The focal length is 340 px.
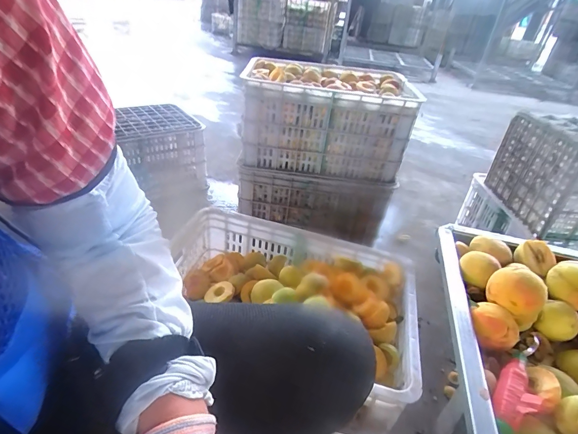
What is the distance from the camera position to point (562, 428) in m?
0.340

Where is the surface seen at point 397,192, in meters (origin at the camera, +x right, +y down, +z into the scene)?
(0.544, -0.121, 1.721)

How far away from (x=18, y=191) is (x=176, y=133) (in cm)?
123.6

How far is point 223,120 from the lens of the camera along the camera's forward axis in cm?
244.5

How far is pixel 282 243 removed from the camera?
2.860 ft

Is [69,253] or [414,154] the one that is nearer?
[69,253]

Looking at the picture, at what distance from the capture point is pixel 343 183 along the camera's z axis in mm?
1103

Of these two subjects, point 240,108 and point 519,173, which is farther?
point 240,108

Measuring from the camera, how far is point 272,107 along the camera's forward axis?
1004mm

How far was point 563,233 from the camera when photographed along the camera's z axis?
3.145 feet

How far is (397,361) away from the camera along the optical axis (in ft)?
2.049

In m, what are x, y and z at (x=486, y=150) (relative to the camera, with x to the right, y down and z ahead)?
(1.312, -0.440, 2.277)

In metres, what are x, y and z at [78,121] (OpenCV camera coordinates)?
(-0.138, -0.063, 0.225)

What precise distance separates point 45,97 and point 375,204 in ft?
3.320

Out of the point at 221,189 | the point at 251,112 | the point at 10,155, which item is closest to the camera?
the point at 10,155

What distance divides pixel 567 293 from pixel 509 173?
0.759 m

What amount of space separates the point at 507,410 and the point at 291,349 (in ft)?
0.717

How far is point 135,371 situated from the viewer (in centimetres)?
28.4

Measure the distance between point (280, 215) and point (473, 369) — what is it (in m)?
0.876

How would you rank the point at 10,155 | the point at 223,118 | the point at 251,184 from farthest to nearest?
the point at 223,118, the point at 251,184, the point at 10,155

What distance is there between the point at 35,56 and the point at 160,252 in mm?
181

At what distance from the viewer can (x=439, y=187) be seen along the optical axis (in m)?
1.861

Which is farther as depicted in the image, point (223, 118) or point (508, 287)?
point (223, 118)
